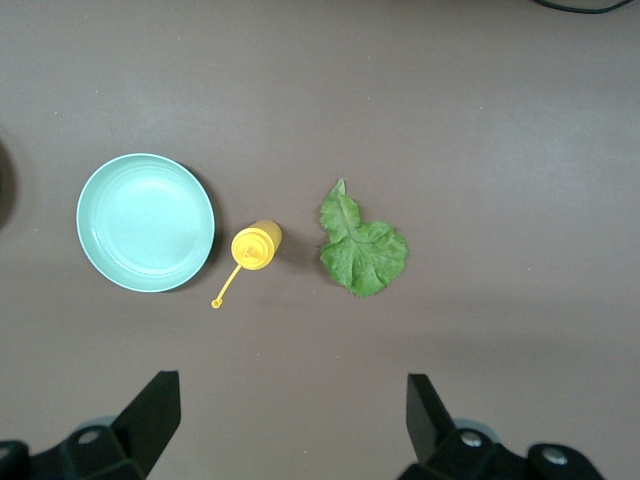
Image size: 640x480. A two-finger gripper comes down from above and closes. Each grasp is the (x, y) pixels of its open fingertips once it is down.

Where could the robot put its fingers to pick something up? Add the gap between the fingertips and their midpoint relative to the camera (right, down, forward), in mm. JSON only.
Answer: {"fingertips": [[223, 224], [268, 280]], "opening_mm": 83, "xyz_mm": [-89, 13, 452]}

